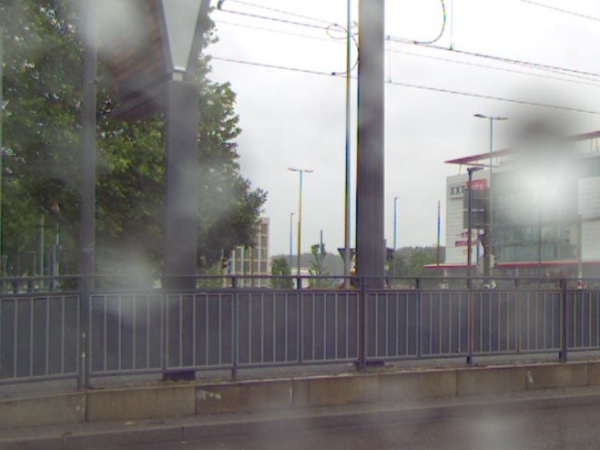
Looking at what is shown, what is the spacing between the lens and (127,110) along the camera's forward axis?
9.71 m

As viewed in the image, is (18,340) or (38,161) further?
(38,161)

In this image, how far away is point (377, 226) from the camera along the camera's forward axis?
381 inches

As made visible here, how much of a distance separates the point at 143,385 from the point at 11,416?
3.69 ft

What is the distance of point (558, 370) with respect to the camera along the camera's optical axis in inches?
407

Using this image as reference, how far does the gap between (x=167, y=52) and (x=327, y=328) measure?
301cm

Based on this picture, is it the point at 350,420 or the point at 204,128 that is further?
the point at 204,128

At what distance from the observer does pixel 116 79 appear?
9.60m

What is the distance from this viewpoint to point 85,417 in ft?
25.1

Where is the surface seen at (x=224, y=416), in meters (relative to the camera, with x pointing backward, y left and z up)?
(-7.88, 0.66, -1.63)

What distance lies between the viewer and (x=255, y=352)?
8586mm

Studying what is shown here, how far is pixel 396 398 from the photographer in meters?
8.94

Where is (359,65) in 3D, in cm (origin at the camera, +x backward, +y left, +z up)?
(-986, -66, 168)

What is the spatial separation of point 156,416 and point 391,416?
2.26m

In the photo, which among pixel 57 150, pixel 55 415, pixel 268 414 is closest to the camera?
pixel 55 415

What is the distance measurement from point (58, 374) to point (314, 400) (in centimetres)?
240

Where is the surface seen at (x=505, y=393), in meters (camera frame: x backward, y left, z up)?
(-9.40, -2.20, -1.73)

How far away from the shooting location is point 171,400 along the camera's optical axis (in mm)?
8081

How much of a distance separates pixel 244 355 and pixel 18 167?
31.5m

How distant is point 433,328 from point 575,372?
6.83ft

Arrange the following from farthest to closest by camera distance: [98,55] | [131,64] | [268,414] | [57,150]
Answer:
[57,150] → [98,55] → [131,64] → [268,414]

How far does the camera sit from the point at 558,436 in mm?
10194

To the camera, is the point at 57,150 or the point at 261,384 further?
the point at 57,150
